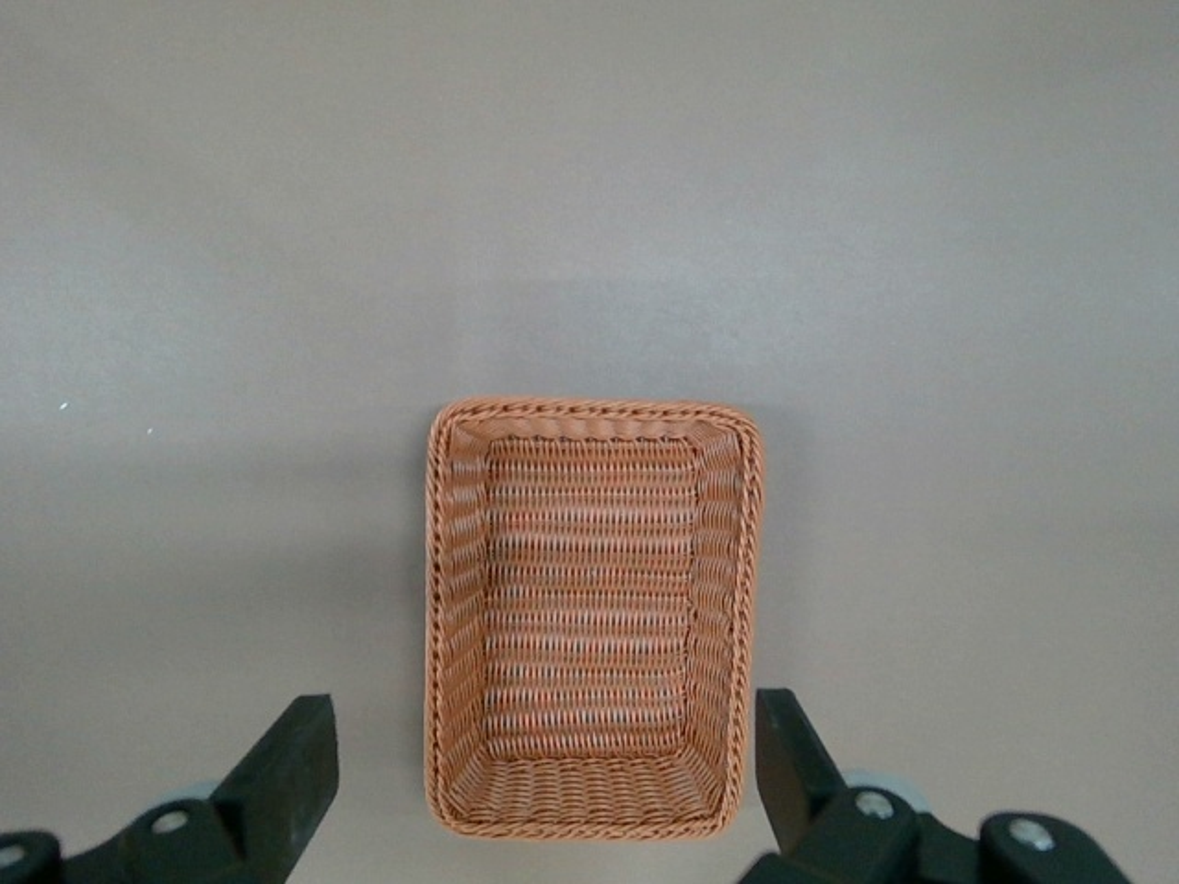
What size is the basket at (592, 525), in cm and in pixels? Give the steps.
Physical span: about 33.5 cm
Edges: (591, 837), (595, 402)
Apparent span = sqrt((595 - 591)^2 + (837 - 402)^2) = 435 px
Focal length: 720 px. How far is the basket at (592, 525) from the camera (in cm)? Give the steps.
Distance from the camera = focal length * physical span / apparent span = 720 * 33.5 / 435 = 55.4 cm
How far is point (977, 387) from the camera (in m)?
0.58
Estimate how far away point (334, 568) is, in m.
0.58
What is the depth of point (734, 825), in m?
0.61
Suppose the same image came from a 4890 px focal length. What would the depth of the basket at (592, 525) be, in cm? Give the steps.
Distance from the camera = focal length * physical span / apparent span = 4890 * 33.5 / 435 = 376.6 cm
